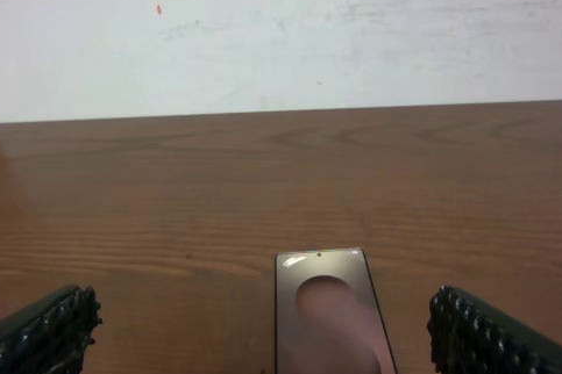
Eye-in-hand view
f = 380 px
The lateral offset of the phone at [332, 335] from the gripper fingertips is 0.049 m right.
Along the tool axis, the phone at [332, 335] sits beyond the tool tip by 0.118 m.
